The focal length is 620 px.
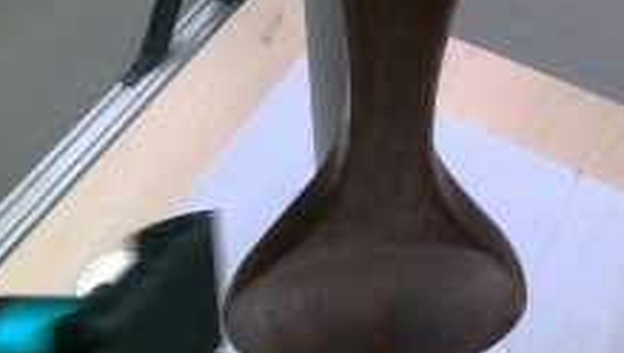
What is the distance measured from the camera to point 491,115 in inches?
20.68

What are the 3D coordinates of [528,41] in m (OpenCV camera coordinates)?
(0.515, -0.321, 1.441)

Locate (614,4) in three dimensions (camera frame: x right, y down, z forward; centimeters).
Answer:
(75.9, -43.4, 150.2)

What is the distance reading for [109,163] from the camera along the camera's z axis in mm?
517

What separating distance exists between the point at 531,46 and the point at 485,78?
38.41 inches

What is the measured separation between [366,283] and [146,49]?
1351 mm

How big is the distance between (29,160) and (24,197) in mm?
87

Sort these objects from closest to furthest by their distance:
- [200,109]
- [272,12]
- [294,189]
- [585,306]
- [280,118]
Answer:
[585,306]
[294,189]
[280,118]
[200,109]
[272,12]

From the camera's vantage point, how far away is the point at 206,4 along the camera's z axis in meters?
1.521

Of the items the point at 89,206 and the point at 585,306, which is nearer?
the point at 585,306

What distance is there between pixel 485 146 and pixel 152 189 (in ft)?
0.871

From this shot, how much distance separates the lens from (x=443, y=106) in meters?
0.531

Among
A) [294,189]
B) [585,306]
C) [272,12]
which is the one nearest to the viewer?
[585,306]

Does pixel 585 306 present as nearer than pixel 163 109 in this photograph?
Yes

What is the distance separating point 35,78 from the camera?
1.401 metres

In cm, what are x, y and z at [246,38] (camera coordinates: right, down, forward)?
(-5.8, -12.6, 58.9)

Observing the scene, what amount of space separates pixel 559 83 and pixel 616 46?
1.037 m

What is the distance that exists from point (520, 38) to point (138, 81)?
87.1 cm

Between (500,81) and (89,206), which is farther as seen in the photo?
(500,81)

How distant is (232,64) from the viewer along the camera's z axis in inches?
22.50

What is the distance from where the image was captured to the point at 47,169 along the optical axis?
1.271m

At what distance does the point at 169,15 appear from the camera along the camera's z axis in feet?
4.511

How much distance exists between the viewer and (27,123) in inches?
52.55
